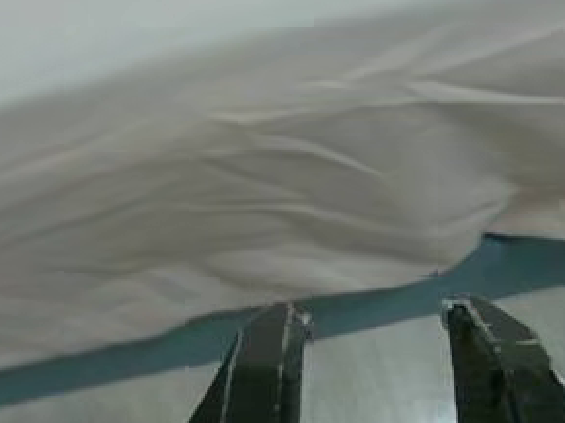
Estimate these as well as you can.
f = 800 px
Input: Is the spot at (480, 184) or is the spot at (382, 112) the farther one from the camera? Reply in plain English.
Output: Of the spot at (480, 184) and the spot at (382, 112), the one with the larger depth is the spot at (480, 184).
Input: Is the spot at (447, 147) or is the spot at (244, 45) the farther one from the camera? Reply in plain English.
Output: Of the spot at (447, 147) and the spot at (244, 45), the one with the larger depth is the spot at (447, 147).
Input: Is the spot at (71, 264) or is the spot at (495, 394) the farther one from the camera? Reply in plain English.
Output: Of the spot at (71, 264) and the spot at (495, 394), the one with the larger depth is the spot at (71, 264).
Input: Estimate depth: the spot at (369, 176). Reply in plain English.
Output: Measured from the camera, the spot at (369, 176) is 38 centimetres away.
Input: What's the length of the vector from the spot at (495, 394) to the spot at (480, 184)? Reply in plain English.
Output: The distance of the spot at (495, 394) from the spot at (480, 184) is about 34 centimetres.
